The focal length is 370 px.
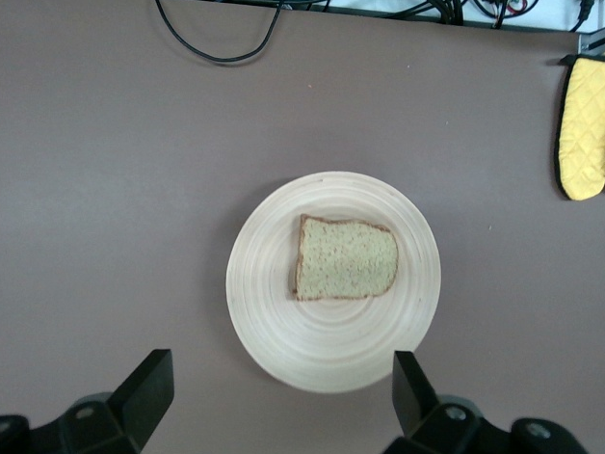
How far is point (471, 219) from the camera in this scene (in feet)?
1.933

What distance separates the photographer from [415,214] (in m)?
0.522

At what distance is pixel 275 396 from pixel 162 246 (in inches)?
10.54

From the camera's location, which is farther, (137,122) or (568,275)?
(568,275)

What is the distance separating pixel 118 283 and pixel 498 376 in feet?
1.986

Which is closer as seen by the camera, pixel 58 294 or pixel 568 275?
pixel 58 294

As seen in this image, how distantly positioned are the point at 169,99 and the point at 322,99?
0.207 meters

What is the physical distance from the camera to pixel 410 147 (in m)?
0.563

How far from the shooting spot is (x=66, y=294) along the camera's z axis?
471 millimetres

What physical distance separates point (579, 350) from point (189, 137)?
0.734 metres

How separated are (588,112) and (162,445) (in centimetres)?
82.7

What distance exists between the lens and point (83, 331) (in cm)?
47.7

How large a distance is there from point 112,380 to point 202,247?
0.209 meters

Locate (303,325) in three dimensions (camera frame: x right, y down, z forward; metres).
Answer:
(0.002, 0.138, 0.523)

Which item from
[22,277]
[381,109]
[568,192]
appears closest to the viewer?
[22,277]

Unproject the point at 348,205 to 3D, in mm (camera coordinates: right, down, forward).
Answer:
(63, -29, 512)

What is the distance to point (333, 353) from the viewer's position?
528mm

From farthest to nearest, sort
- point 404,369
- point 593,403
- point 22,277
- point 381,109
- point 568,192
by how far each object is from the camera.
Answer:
point 593,403, point 568,192, point 381,109, point 22,277, point 404,369

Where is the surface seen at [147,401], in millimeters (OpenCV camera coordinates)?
(-54, 60, 128)

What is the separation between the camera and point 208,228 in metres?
0.507

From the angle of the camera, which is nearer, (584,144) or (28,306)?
(28,306)

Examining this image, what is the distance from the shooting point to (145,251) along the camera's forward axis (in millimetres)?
490

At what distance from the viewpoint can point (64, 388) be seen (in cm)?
47.5
